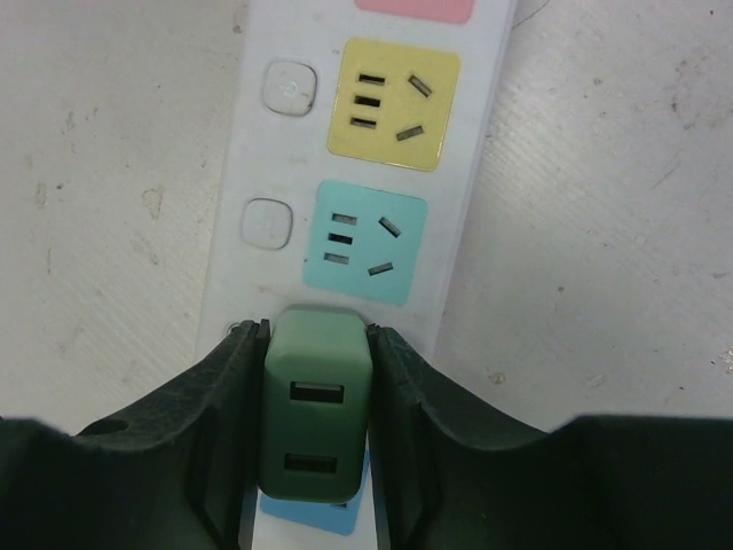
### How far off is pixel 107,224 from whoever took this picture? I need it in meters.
~0.210 m

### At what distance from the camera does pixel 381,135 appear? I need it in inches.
~6.1 in

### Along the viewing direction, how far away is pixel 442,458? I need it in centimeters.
~5.8 cm

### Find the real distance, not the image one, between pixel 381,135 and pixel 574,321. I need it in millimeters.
~92 mm

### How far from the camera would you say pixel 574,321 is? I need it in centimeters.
~17.8 cm

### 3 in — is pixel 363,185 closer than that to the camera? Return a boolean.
false

